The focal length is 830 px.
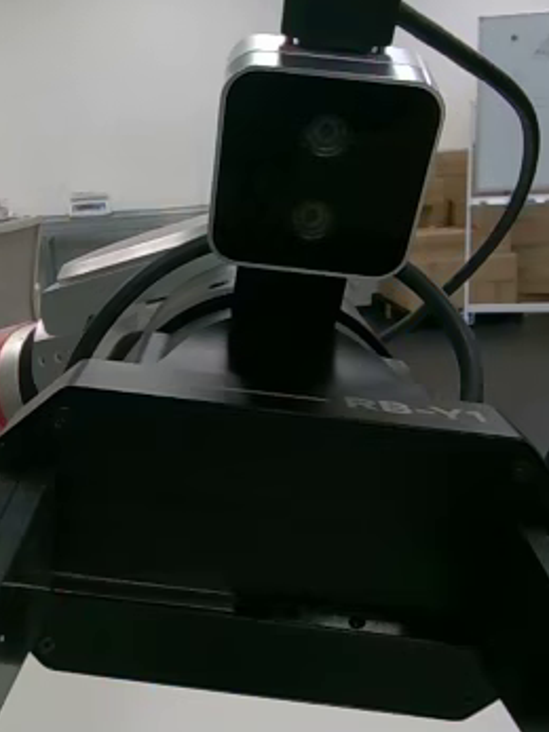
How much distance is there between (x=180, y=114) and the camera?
5.108 metres

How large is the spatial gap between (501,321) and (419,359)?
0.871 meters

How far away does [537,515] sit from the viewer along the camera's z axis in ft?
0.551

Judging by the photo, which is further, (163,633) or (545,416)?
(545,416)

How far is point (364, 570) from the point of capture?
0.555ft

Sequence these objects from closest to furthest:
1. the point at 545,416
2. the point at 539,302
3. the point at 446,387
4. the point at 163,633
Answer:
the point at 163,633, the point at 545,416, the point at 446,387, the point at 539,302

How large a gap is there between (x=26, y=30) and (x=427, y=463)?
17.580 feet

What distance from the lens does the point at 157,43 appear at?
5.019m

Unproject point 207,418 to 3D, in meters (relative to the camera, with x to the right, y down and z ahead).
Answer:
(-0.013, 0.010, 0.161)

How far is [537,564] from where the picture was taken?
15.5 centimetres

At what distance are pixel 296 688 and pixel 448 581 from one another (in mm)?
38

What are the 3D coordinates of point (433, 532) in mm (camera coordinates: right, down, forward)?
(31, 33, 168)

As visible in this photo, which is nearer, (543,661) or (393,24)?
(543,661)

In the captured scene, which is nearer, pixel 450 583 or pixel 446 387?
pixel 450 583

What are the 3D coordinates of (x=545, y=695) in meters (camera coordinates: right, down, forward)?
(0.045, 0.055, 0.142)

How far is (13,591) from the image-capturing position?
0.130 meters

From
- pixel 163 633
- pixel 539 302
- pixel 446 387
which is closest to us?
pixel 163 633

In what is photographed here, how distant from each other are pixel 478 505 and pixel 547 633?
0.029 meters

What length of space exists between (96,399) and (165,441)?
0.052ft

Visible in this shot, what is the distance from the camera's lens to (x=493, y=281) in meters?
5.023

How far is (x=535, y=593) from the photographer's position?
15.3 cm

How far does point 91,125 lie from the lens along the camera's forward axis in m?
5.033

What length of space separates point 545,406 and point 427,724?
132.68 inches
